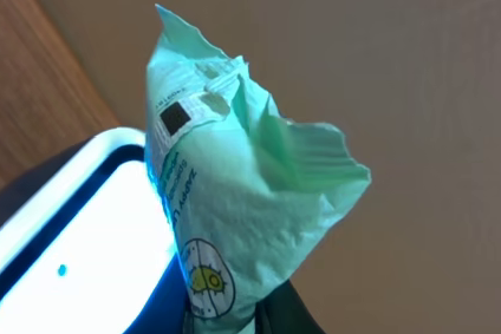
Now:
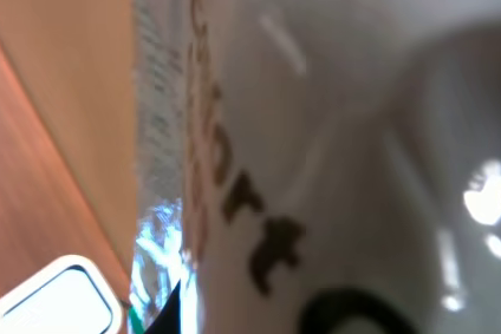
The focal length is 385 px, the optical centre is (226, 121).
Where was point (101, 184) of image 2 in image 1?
[98, 8]
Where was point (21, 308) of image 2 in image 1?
[22, 281]
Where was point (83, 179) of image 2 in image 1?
[56, 1]
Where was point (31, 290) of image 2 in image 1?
[37, 232]
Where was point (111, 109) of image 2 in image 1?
out of view
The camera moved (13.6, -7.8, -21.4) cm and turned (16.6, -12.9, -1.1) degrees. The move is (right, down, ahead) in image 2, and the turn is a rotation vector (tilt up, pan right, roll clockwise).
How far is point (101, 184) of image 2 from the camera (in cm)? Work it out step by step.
Match in image 1: (98, 8)
Lens distortion: small
Without the rotation = (98, 8) rotated by (-16.6, 12.9, 1.1) degrees = (194, 124)
Disparity in x = 194 - 101 = 93 px
Pixels from centre = 194 - 226 = -32 px
Depth = (focal length · move right - pixels from centre · move ahead) / disparity = (385 · 13.6 - (-32) · (-21.4)) / 93 = (5236 - 684.8) / 93 = 4551.2 / 93 = 48.9 cm
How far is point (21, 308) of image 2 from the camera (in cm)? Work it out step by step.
Match in image 1: (22, 281)
Lens distortion: small
Without the rotation = (22, 281) rotated by (-16.6, 12.9, 1.1) degrees = (94, 406)
Disparity in y = 406 - 308 = 98 px
Pixels from centre = 406 - 121 = 285 px
Depth = (focal length · move down - pixels from centre · move ahead) / disparity = (385 · (-7.8) - 285 · (-21.4)) / 98 = (-3003 - (-6099)) / 98 = 3096 / 98 = 31.6 cm
